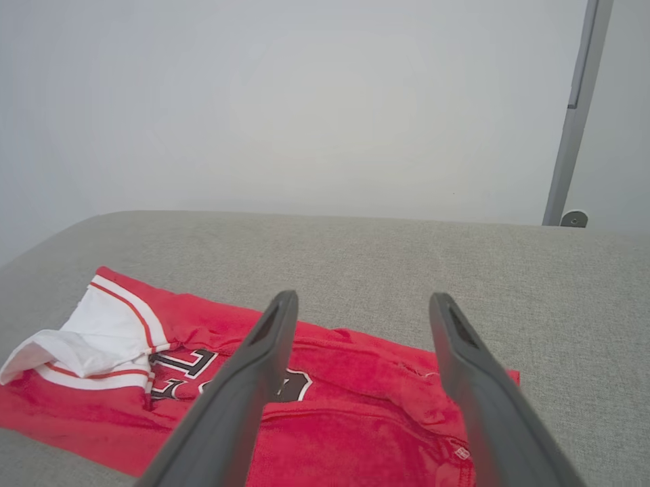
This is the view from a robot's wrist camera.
the grey post at pixel (576, 114) z distance from camera: 466 mm.
distance camera to point (575, 37): 401 mm.
the garment at pixel (359, 378) distance to camera: 240 mm.
distance camera to point (346, 92): 549 mm.
closer: point (179, 345) or point (502, 207): Point (179, 345).
measured depth of point (97, 391): 280 mm.
camera-to-point (96, 313) distance: 363 mm.
point (59, 398) depth (from camera): 288 mm.
